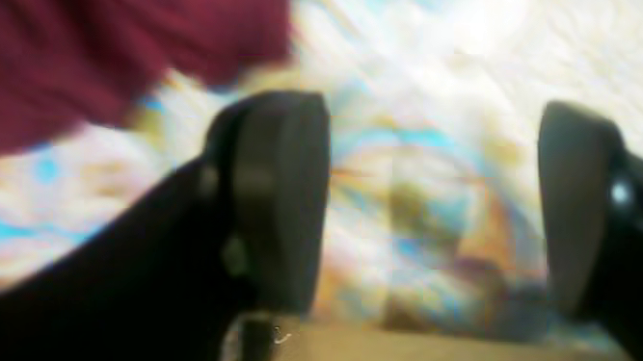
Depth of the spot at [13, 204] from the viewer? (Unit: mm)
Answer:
208mm
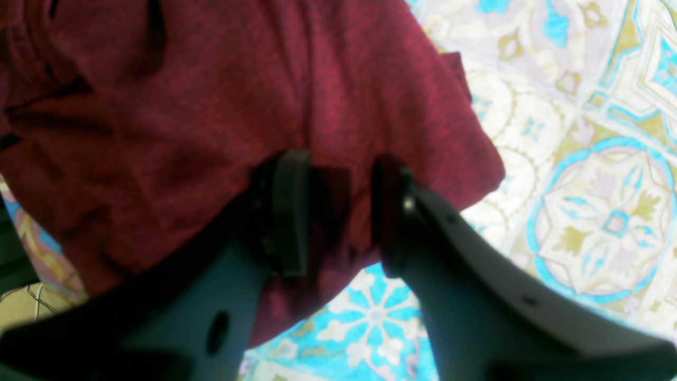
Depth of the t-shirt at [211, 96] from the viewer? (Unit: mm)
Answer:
112mm
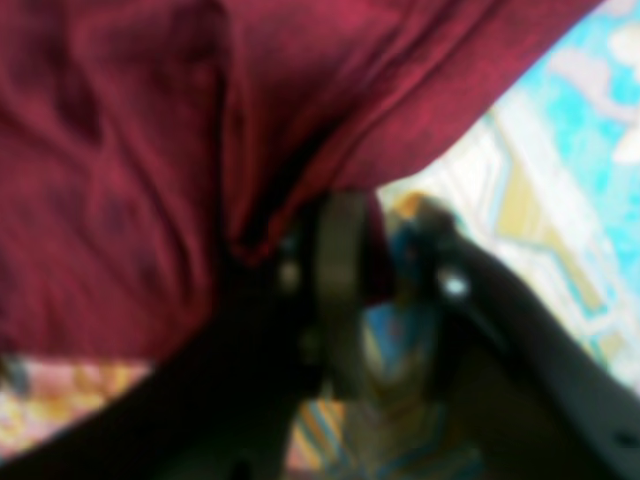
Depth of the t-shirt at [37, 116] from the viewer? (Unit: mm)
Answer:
122mm
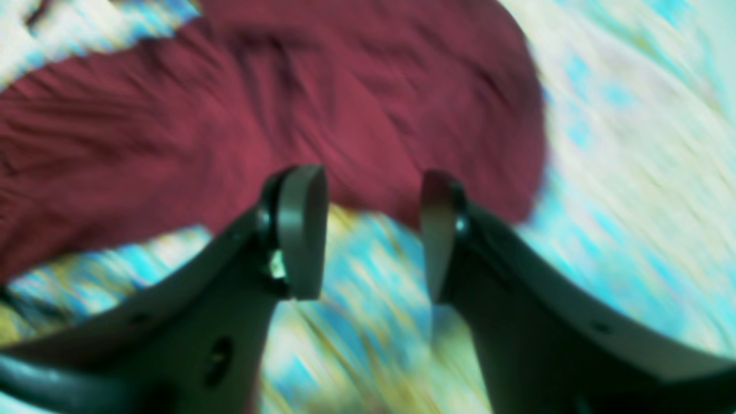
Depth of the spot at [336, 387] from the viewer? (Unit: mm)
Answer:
215mm
